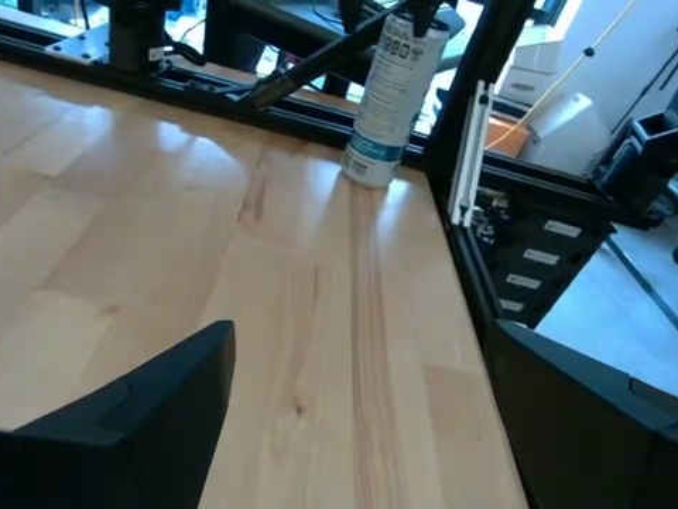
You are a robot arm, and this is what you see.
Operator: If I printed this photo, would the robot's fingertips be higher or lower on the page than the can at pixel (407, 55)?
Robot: lower
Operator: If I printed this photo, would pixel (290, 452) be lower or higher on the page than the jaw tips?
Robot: lower
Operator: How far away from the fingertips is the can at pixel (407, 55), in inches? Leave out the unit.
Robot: 14
